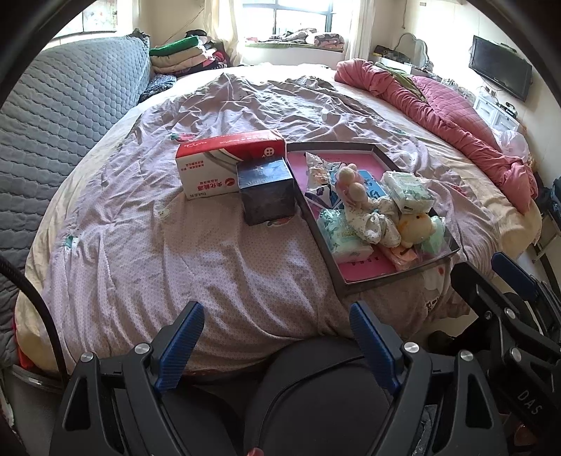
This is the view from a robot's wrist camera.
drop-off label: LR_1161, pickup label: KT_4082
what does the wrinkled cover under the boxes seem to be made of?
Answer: it looks like it's made of soft fabric.
The spot at [296, 413] and the spot at [139, 106]: which one is nearer to the camera?
Answer: spot at [296, 413]
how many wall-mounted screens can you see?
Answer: there's one, up on the right.
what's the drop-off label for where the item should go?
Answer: the drop-off label is LR_1161.
The dark cube box seen at [267, 191] or the spot seen at [352, 188], which one's closer?
Answer: spot seen at [352, 188]
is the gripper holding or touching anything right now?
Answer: no, it doesn't seem to be holding or touching anything.
Please estimate how far the spot seen at [415, 226] lies from the dark cube box seen at [267, 191]. I need it in cm. Just the number.
Answer: 20
